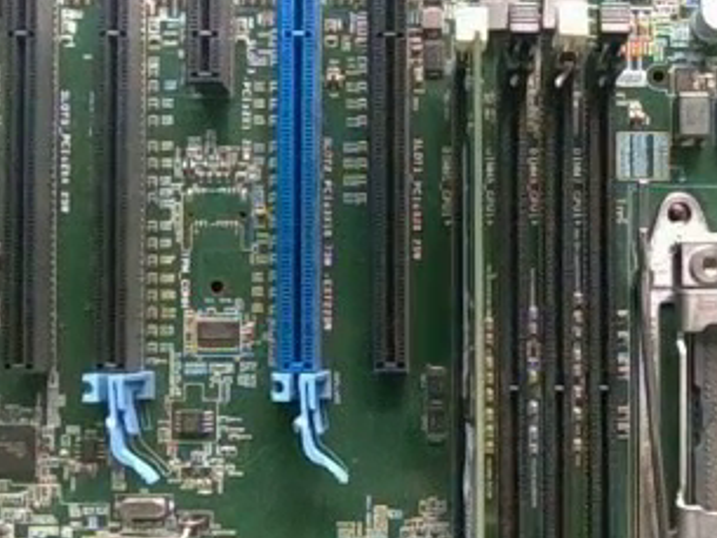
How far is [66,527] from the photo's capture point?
0.217m

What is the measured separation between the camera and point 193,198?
222 millimetres

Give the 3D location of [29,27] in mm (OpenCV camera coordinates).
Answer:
(-73, -54, 218)

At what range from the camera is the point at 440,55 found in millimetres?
221

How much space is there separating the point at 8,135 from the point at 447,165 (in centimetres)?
10.0

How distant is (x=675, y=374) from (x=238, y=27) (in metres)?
0.131

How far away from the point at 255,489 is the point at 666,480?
9.6cm

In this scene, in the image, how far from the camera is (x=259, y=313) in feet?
0.718

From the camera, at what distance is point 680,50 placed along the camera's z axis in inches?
8.59

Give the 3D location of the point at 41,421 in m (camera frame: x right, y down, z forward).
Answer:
(-0.073, 0.036, 0.220)

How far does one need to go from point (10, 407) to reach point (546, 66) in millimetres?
147

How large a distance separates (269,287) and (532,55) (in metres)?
0.080

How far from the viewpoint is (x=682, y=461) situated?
205mm

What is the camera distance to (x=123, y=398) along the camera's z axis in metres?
0.205

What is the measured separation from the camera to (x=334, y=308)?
21.8 centimetres

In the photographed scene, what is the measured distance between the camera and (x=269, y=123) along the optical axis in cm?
22.3

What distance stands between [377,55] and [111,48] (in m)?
0.059

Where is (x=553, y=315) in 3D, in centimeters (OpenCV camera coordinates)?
(4.6, 1.1, 21.2)
